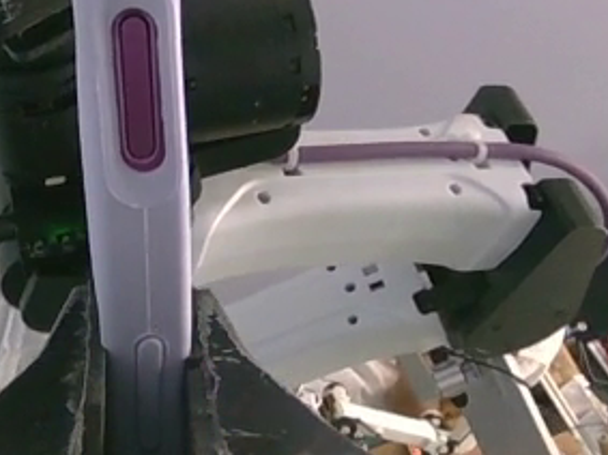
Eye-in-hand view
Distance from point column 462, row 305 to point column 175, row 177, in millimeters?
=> 373 mm
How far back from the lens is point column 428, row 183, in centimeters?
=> 38.8 cm
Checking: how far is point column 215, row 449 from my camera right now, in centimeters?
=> 7.8 cm
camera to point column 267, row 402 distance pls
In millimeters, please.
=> 91 mm
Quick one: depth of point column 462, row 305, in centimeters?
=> 45.9 cm
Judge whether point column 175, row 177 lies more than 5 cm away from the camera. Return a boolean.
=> true
